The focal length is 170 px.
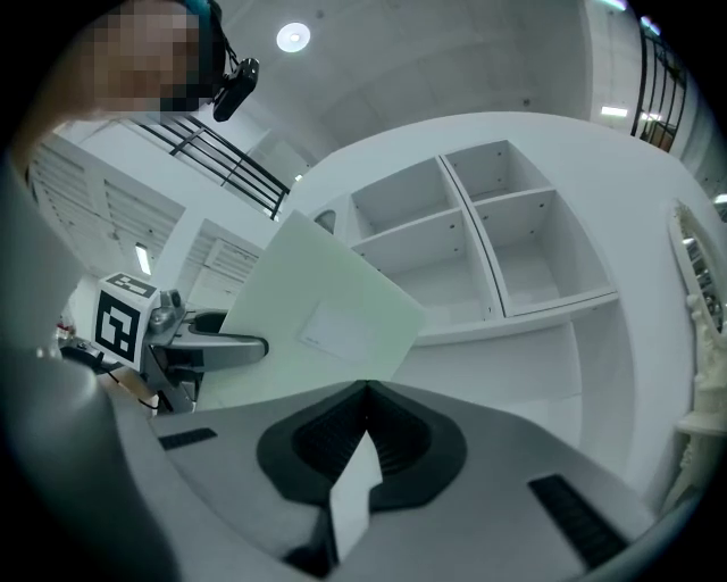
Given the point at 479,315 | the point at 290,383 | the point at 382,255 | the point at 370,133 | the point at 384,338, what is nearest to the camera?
the point at 290,383

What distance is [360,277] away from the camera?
20.3 cm

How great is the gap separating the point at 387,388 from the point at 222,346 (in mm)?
153

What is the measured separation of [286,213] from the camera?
1.918 meters

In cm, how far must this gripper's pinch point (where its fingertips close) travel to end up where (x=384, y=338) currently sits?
12.3

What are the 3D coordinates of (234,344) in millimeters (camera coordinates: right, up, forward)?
(-126, -52, 138)

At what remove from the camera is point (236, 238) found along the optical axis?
1.530m

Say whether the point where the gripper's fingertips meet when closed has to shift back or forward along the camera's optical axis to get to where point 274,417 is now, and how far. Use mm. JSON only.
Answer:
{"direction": "back", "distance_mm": 52}

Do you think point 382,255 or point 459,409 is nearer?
point 459,409

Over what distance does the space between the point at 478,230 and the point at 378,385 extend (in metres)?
0.436

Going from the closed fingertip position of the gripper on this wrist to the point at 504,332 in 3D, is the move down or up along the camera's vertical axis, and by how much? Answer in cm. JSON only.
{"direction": "down", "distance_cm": 5.8}

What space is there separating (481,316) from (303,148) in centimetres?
395.7

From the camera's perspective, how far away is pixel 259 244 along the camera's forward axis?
1.702 m

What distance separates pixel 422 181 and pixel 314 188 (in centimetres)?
154.0

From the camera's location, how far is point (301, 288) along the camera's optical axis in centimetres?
17.7

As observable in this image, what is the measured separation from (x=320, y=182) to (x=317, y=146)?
233.3cm

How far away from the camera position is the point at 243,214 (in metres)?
1.567

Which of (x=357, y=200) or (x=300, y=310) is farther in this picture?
(x=357, y=200)

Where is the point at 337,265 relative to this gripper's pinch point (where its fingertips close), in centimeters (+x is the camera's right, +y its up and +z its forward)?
(-2.4, 8.2, 8.4)

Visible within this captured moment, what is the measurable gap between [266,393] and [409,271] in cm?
64.6

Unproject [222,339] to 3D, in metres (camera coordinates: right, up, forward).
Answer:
(-0.140, -0.047, 0.136)

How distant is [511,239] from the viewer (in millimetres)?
486

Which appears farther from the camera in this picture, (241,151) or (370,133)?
(370,133)

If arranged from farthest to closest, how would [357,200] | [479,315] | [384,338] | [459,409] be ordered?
[357,200]
[479,315]
[384,338]
[459,409]

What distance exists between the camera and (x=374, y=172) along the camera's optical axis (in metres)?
1.167

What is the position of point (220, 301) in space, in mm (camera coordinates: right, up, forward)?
(-3462, -248, 3390)

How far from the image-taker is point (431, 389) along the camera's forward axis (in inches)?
19.94
